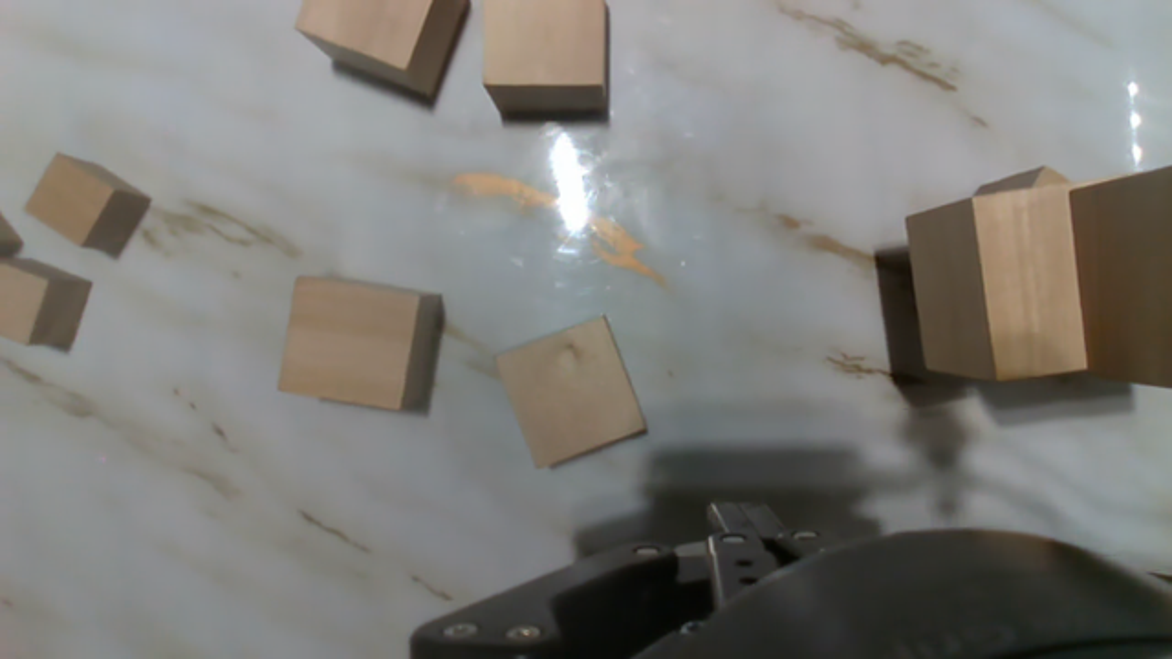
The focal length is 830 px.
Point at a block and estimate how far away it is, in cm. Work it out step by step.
Location: (563, 374)
Opposite edges: (549, 335), (590, 449)
Apparent size = √((590 − 549)² + (449 − 335)²) = 121 px
Actual size ≈ 4.9 cm
Depth = focal length × actual size ÷ apparent size = 830 × 4.9 ÷ 121 = 33.6 cm
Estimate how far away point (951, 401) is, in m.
0.38
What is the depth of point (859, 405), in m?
0.38
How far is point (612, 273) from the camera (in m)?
0.38
